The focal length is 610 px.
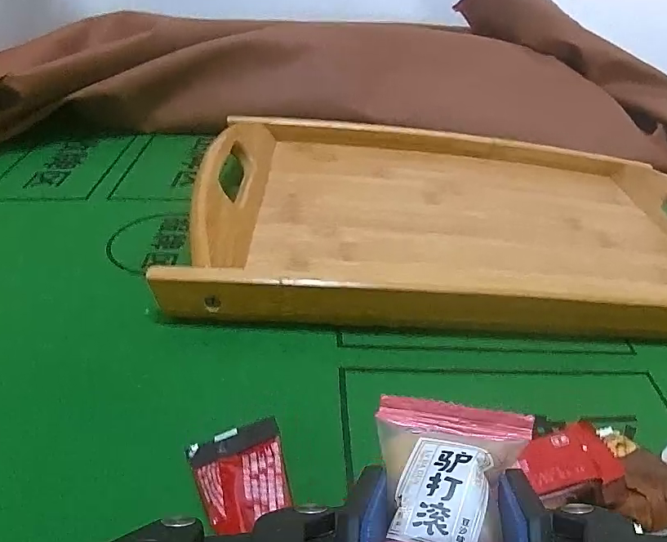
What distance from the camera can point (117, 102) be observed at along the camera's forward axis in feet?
1.641

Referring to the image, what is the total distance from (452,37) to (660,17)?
61.6 centimetres

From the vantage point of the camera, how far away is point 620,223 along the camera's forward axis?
0.419m

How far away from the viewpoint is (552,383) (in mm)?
269

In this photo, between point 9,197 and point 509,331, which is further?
point 9,197

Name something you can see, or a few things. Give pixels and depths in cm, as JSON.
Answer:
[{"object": "pink packet", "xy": [444, 498], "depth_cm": 13.8}, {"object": "tabletop", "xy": [3, 375], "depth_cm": 25.0}]

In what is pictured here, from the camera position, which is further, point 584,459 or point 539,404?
point 539,404

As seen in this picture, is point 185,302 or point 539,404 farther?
point 185,302

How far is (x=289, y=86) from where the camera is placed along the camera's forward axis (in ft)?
1.700

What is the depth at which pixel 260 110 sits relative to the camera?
514mm

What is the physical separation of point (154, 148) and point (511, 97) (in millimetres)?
339

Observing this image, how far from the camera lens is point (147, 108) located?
514 millimetres

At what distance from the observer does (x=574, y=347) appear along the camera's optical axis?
11.57 inches

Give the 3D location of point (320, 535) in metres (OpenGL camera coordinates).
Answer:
(-0.004, -0.047, -0.102)

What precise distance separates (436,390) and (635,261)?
19.2 centimetres

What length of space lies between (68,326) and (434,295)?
182 millimetres

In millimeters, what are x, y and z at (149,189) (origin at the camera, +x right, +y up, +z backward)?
(-134, 60, -426)

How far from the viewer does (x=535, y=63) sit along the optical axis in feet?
2.100
